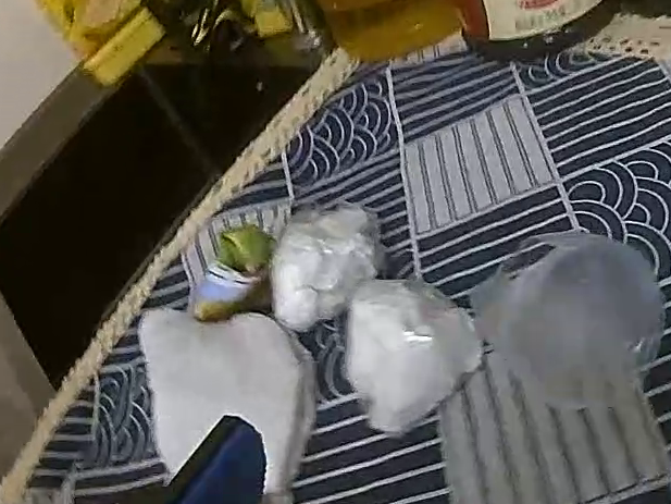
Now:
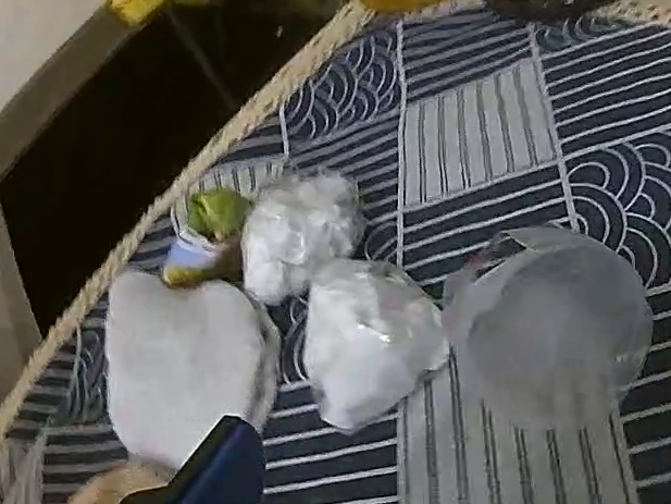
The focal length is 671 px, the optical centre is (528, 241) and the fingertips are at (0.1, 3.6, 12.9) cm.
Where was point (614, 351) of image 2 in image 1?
[634, 336]
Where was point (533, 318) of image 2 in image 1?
[563, 312]
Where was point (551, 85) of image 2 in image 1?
[541, 116]
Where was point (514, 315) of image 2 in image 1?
[547, 310]
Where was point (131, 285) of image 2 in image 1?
[163, 322]
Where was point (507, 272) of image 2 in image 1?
[541, 271]
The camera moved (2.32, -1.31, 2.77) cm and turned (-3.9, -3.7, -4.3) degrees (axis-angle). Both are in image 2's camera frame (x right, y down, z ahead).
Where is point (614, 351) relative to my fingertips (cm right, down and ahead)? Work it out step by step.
Match in image 1: (634, 336)
Lens distortion: small
Corrected for the turn = (634, 336) rotated by (3.9, 3.7, 4.3) degrees = (672, 300)
Disparity in x = 672 − 614 = 58 px
Pixels from centre = 672 − 528 = 144 px
Depth = (focal length × move right − pixels from centre × move ahead) / disparity = (671 × 2.32 − 144 × 2.77) / 58 = (1556.72 − 398.88) / 58 = 1157.84 / 58 = 20.0 cm
Right of the camera = (x − centre x) × depth / focal length = (614 − 528) × 20.0 / 671 = 2.6 cm
Down from the camera = (y − centre y) × depth / focal length = (351 − 241) × 20.0 / 671 = 3.3 cm
Offset = (right, down, depth) − fingertips = (2.6, 3.3, 20.0) − (0.1, 3.6, 12.9) = (2.5, -0.3, 7.1) cm
Between the fingers? no
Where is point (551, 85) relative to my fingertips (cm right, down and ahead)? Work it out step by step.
Match in image 1: (541, 116)
Lens distortion: small
Corrected for the turn = (541, 116) rotated by (3.9, 3.7, 4.3) degrees = (596, 71)
Disparity in x = 596 − 551 = 45 px
Pixels from centre = 596 − 528 = 68 px
Depth = (focal length × move right − pixels from centre × move ahead) / disparity = (671 × 2.32 − 68 × 2.77) / 45 = (1556.72 − 188.36) / 45 = 1368.36 / 45 = 30.4 cm
Right of the camera = (x − centre x) × depth / focal length = (551 − 528) × 30.4 / 671 = 1.0 cm
Down from the camera = (y − centre y) × depth / focal length = (85 − 241) × 30.4 / 671 = -7.1 cm
Offset = (right, down, depth) − fingertips = (1.0, -7.1, 30.4) − (0.1, 3.6, 12.9) = (0.9, -10.7, 17.5) cm
Between the fingers? no
